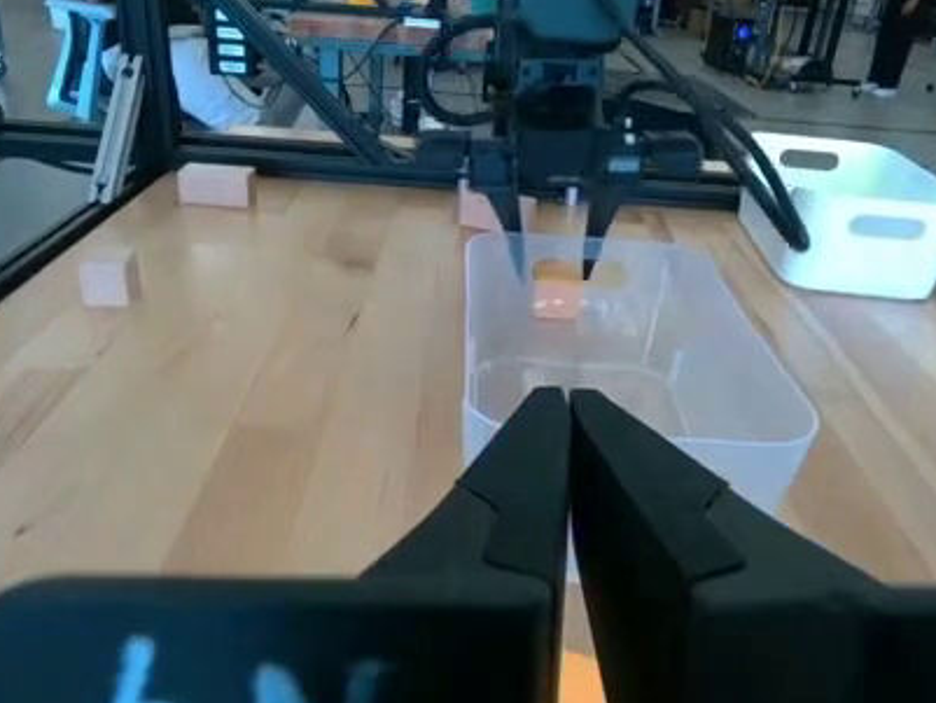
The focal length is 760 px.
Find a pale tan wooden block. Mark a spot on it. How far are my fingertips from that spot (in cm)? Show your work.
Where the fingertips would meet: pixel (562, 431), depth ≈ 10.9 cm
Pale tan wooden block: pixel (213, 183), depth ≈ 66.4 cm
Ahead = object depth - fingertip depth = 66.4 - 10.9 = 55.5 cm
Right of the fingertips ≈ -25.5 cm
Down from the fingertips ≈ -12.4 cm
Total distance = √(ahead² + right² + down²) = √(55.5² + (-25.5)² + (-12.4)²) = 62.3 cm
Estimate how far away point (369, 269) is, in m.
0.575
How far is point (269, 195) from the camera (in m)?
0.705
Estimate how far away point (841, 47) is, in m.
4.497
